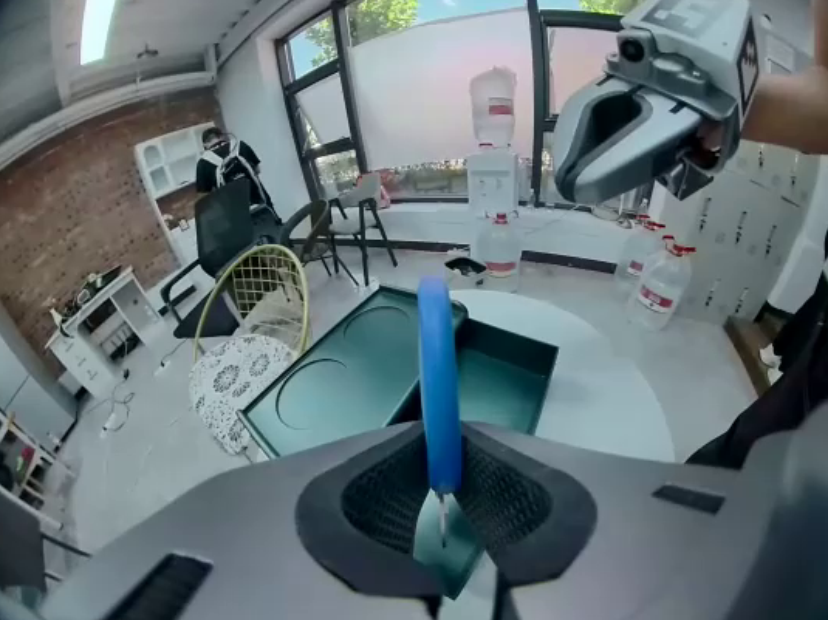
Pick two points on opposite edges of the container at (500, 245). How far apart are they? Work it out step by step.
True size ≈ 30.3 cm
Edge pixels: (479, 252), (520, 252)
Apparent size = 520 - 479 = 41 px
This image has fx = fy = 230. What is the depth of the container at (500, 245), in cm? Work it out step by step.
Depth = focal length · true size / apparent size = 230 · 30.3 / 41 = 170.0 cm
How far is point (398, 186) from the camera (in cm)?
268.5
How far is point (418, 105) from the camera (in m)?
1.99
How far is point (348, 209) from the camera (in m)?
2.21
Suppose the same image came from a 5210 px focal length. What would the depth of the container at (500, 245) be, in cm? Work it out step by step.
Depth = focal length · true size / apparent size = 5210 · 30.3 / 41 = 3850.3 cm
